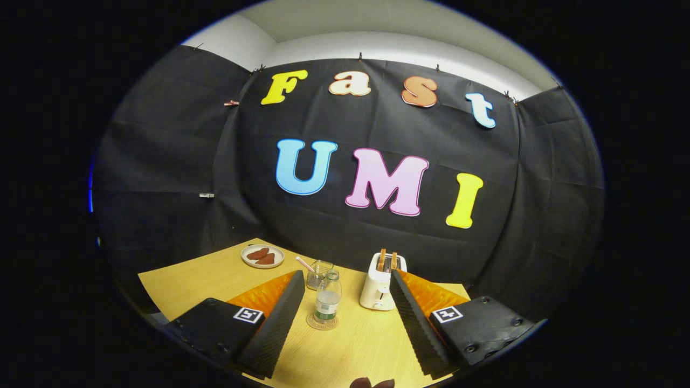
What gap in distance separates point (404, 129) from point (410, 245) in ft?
1.986

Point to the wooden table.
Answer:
(183, 283)

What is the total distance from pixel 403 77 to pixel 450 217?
0.868 m

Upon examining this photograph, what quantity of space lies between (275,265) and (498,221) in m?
1.061

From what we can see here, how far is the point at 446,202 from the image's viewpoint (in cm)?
70.3

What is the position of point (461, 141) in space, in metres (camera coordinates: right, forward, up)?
(0.524, 0.670, 0.319)

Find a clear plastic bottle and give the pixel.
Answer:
[327, 298]

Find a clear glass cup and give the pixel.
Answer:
(319, 274)

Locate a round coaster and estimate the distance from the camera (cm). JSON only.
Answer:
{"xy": [322, 322], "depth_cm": 34.9}

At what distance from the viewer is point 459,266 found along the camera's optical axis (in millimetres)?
706

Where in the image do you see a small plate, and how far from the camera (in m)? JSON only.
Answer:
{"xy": [262, 256], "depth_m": 0.671}

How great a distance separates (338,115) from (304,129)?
0.191m

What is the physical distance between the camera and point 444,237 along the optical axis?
0.712 metres

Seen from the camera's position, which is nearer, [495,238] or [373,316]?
[373,316]

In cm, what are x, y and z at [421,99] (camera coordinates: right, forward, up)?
(36.0, 69.4, 58.2)

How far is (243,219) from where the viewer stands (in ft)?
3.095

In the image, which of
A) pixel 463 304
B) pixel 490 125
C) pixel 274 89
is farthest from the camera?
pixel 274 89

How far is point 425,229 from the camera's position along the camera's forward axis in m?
0.727

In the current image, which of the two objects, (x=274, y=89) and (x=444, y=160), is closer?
(x=444, y=160)

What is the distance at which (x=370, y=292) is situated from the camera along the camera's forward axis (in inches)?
17.25

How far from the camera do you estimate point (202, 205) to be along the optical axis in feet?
2.775

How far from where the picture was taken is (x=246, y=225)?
3.121ft

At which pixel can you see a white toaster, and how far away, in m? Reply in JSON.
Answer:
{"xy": [380, 283], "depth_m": 0.429}
